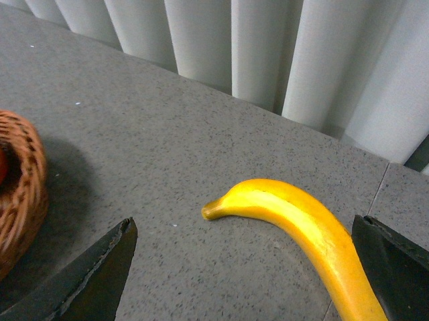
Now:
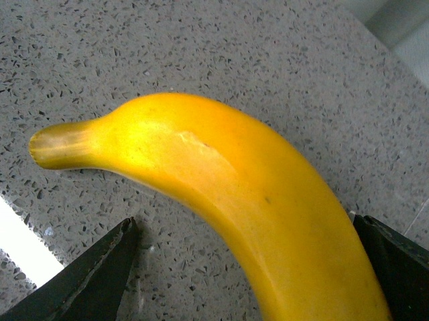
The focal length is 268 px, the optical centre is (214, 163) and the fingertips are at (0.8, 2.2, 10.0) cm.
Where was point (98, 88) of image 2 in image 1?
[214, 189]
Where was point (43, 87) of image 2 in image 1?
[194, 194]
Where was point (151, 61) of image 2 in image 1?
[230, 173]
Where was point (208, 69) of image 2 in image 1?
[253, 170]
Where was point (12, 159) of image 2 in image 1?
[192, 221]
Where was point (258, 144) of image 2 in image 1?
[282, 188]
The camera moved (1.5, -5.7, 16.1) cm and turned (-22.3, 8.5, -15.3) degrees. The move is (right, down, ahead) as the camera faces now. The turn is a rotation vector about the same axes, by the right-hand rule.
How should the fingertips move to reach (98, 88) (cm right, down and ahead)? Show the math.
Match in image 1: (214, 189)
Lens distortion: small
Without the rotation = (214, 189) rotated by (22.3, -8.5, 15.3) degrees = (180, 76)
Shift in x = 180 - 98 = 82 px
Pixels from centre = 180 - 214 = -34 px
Depth = (focal length * move right - pixels from centre * move ahead) / shift = (268 * 1.5 - (-34) * 16.1) / 82 = (402 - (-547.4)) / 82 = 949.4 / 82 = 11.6 cm
Right of the camera = (x - centre x) * depth / focal length = (98 - 214) * 11.6 / 268 = -5.0 cm
Down from the camera = (y - centre y) * depth / focal length = (88 - 163) * 11.6 / 268 = -3.2 cm
From the fingertips = (right, down, depth) - fingertips = (-5.0, -3.2, 11.6) - (0.8, 2.2, 10.0) = (-5.8, -5.4, 1.6) cm
Between the fingers? no
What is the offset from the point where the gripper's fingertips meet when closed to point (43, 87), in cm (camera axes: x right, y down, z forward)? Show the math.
Match in image 1: (194, 194)
Lens distortion: small
Without the rotation = (194, 194) rotated by (22.3, -8.5, 15.3) degrees = (158, 76)
Shift in x = 158 - 43 = 115 px
Pixels from centre = 158 - 214 = -56 px
Depth = (focal length * move right - pixels from centre * move ahead) / shift = (268 * 1.5 - (-56) * 16.1) / 115 = (402 - (-901.6)) / 115 = 1303.6 / 115 = 11.3 cm
Right of the camera = (x - centre x) * depth / focal length = (43 - 214) * 11.3 / 268 = -7.2 cm
Down from the camera = (y - centre y) * depth / focal length = (87 - 163) * 11.3 / 268 = -3.2 cm
From the fingertips = (right, down, depth) - fingertips = (-7.2, -3.2, 11.3) - (0.8, 2.2, 10.0) = (-8.0, -5.4, 1.3) cm
Between the fingers? no
